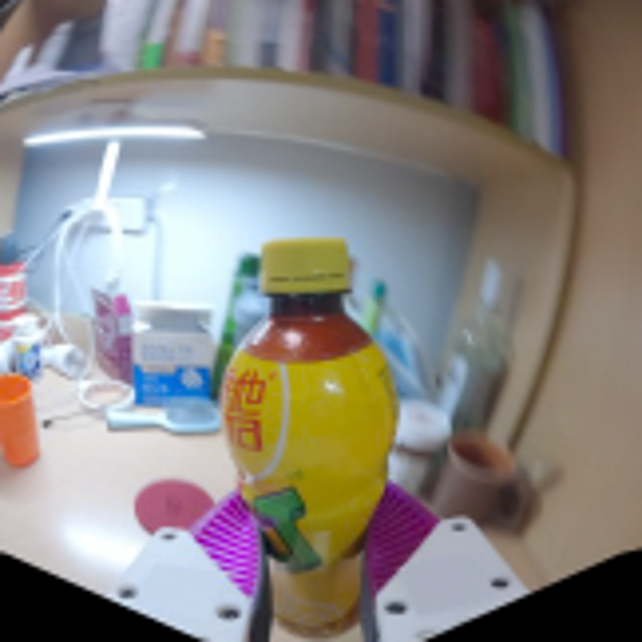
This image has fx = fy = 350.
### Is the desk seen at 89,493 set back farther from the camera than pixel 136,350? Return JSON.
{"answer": false}

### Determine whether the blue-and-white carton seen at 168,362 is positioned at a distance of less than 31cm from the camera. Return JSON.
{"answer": false}

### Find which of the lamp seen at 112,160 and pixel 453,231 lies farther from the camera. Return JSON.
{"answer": "pixel 453,231"}

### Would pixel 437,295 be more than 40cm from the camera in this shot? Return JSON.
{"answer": true}

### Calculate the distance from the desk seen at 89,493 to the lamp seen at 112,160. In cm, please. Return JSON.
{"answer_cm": 46.5}

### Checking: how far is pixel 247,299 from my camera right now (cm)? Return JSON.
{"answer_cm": 43.6}

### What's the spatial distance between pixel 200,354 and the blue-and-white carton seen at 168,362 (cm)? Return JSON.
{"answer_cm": 5.2}

